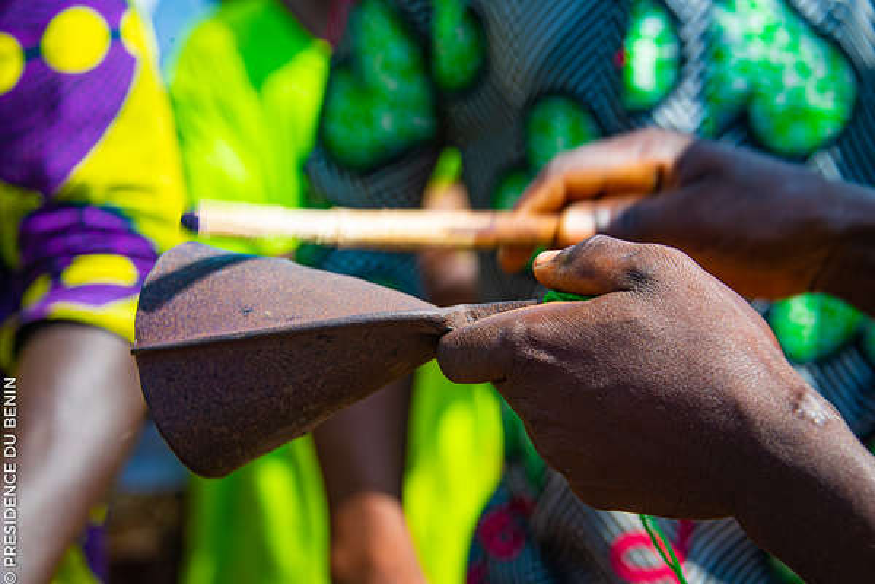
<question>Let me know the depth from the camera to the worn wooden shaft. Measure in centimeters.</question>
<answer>~50.7 cm</answer>
